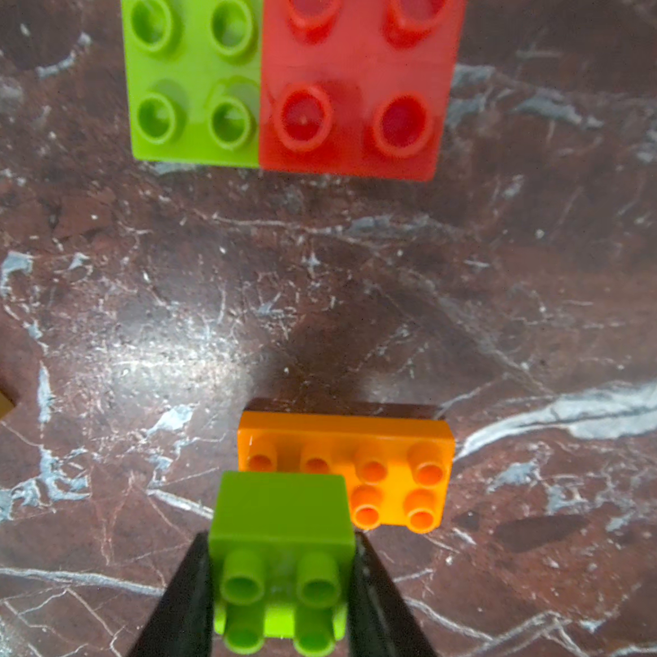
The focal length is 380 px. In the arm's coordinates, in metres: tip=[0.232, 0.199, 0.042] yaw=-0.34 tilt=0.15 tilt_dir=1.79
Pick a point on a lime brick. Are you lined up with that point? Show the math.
Lime brick: pixel (281, 538)
Where the gripper would land: (280, 550)
Offset right in the image ≈ 0.001 m
Offset up in the image ≈ 0.012 m
Image right, in the arm's axes = (cos(yaw), sin(yaw)) = (cos(-0.34), sin(-0.34)) = (0.943, -0.333)
Image up, in the arm's axes = (-sin(yaw), cos(yaw)) = (0.333, 0.943)
Move = offset right * image right + offset up * image up = 0.001 * (0.943, -0.333) + 0.012 * (0.333, 0.943) = (0.005, 0.011) m
New position = tip + move = (0.232, 0.199) + (0.005, 0.011) = (0.237, 0.210) m
Distance to move = sqrt(0.005^2 + 0.011^2) = 0.012 m
Lined up (within 0.02 m)? 0.012 < 0.02, so yes
